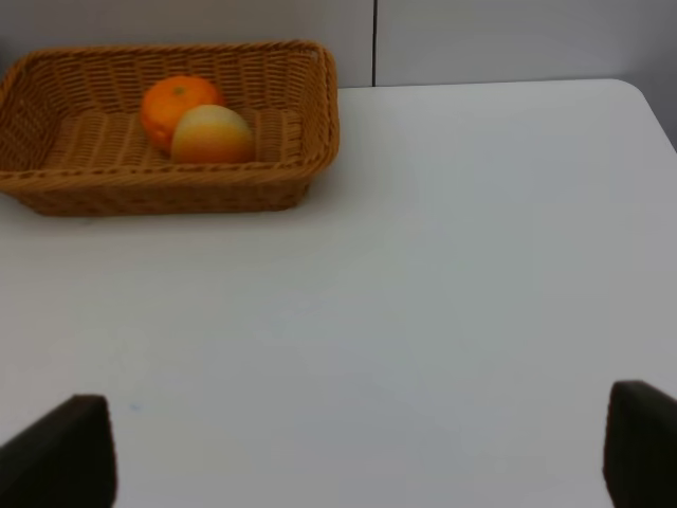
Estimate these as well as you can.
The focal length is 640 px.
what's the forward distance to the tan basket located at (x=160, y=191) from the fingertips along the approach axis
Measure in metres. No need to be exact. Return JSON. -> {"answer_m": 0.39}
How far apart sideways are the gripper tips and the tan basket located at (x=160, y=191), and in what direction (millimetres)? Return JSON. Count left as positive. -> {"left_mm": 144}
